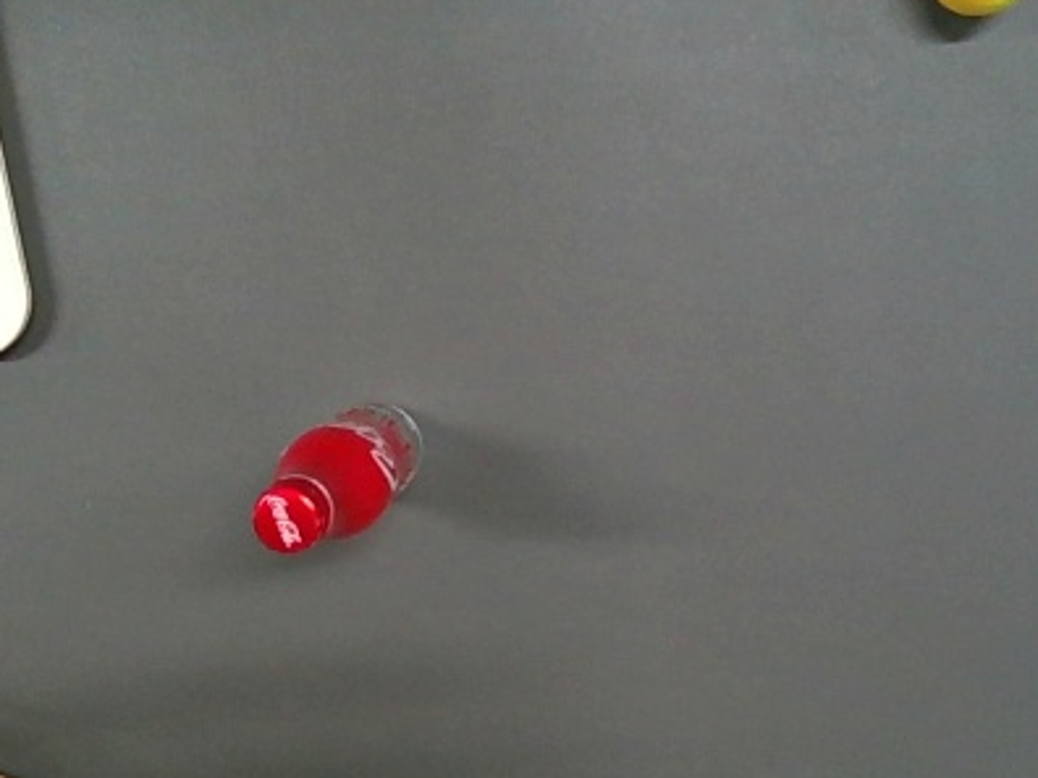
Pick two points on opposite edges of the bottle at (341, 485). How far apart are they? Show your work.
Real size ~ 4.9 cm
Endpoints: (298, 441), (375, 519)
Apparent size = sqrt((375 - 298)**2 + (519 - 441)**2) = 110 px
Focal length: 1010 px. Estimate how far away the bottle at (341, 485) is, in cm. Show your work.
Distance = focal length * real size / apparent size = 1010 * 4.9 / 110 = 45.0 cm
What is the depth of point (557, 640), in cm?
59.7
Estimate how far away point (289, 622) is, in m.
0.60
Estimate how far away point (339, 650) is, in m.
0.60
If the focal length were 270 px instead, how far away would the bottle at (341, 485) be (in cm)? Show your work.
Distance = focal length * real size / apparent size = 270 * 4.9 / 110 = 12.0 cm
